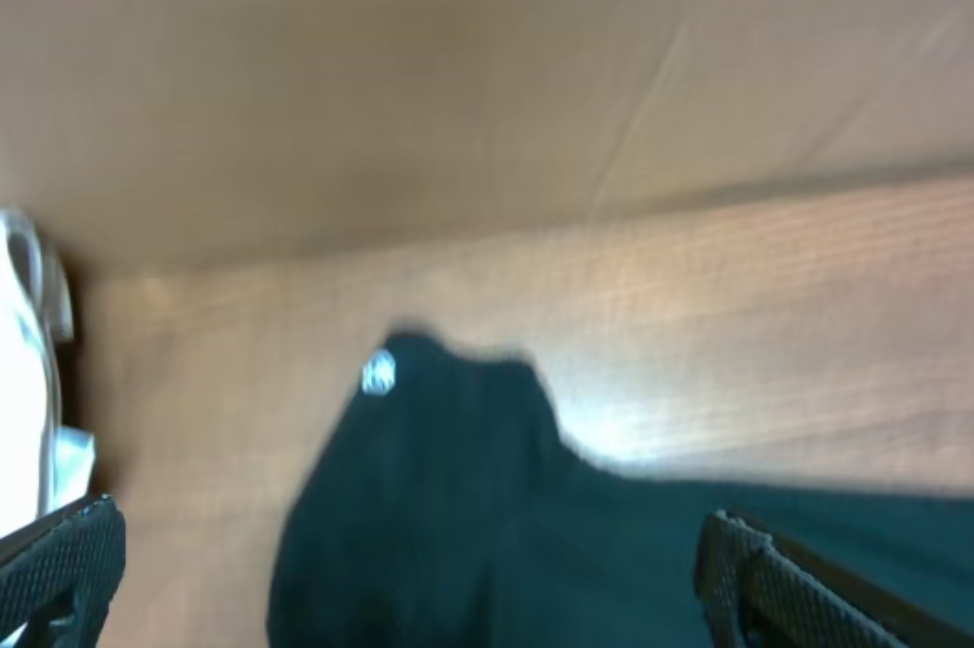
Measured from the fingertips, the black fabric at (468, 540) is 259 mm away.
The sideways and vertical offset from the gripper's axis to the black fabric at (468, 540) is 31 mm to the right and 188 mm down.
